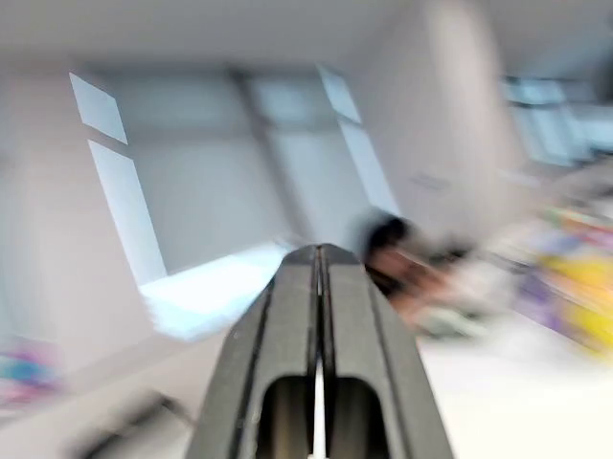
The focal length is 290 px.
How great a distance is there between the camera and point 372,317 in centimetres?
6.3

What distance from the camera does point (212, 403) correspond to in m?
0.054

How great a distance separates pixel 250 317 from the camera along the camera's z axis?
62 millimetres

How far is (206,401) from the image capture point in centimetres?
5.5

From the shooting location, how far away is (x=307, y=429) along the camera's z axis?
2.38 inches

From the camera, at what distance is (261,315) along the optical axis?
63 mm

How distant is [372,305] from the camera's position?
0.066 m

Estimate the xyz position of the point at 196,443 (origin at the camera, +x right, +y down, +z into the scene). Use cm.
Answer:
(-1.9, 3.3, 4.8)

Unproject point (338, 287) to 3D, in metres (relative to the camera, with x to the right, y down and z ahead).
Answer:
(0.007, 0.010, 0.069)

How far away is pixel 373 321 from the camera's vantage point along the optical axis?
0.063m

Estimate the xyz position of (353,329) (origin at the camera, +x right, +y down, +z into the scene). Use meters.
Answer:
(0.009, 0.018, 0.061)

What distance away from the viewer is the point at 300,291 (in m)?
0.067
